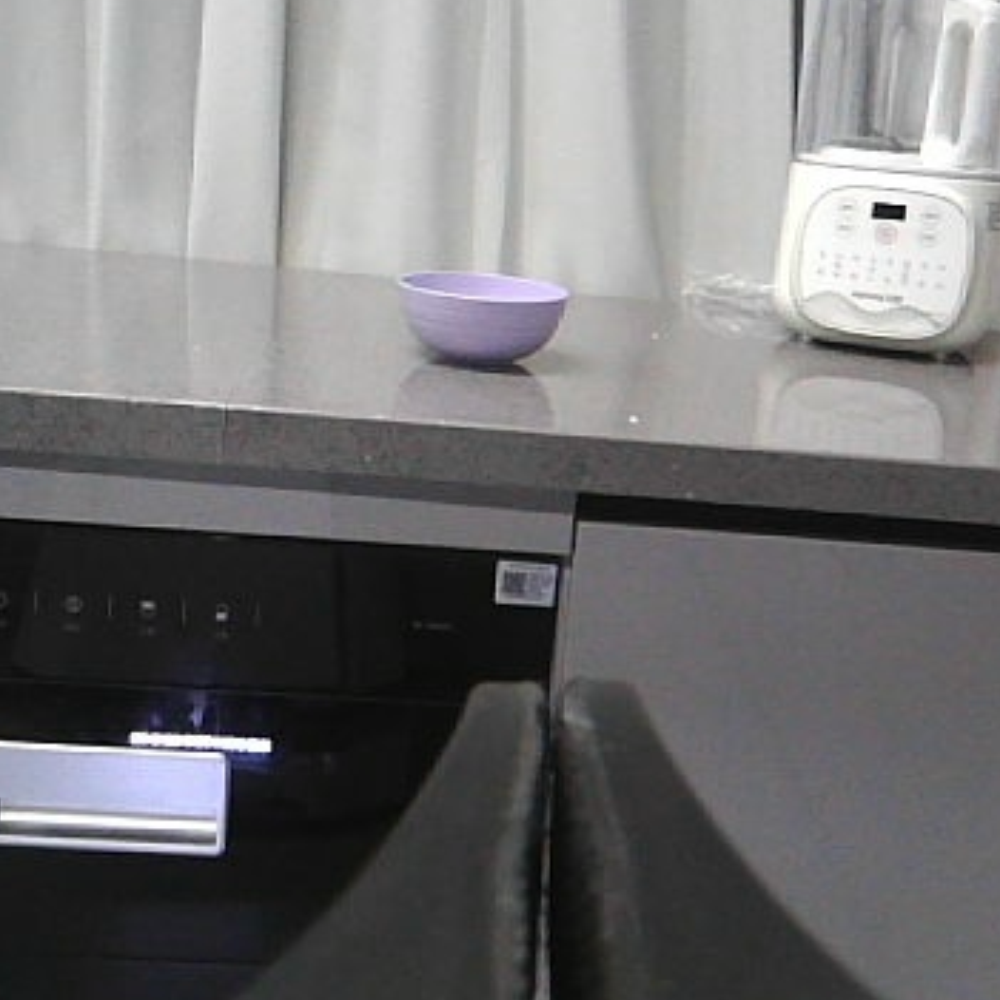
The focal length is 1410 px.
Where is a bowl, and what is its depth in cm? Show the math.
Location: (480, 320)
Opposite edges: (408, 317), (559, 317)
Span in pixels = 559 - 408 = 151 px
Physical span ~ 11.4 cm
Depth = focal length * physical span / span in pixels = 1410 * 11.4 / 151 = 106.5 cm
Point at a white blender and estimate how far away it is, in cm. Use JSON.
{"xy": [896, 186], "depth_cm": 119.2}
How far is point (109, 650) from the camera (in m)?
0.938
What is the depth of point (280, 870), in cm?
98.4
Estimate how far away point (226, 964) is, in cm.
99.9
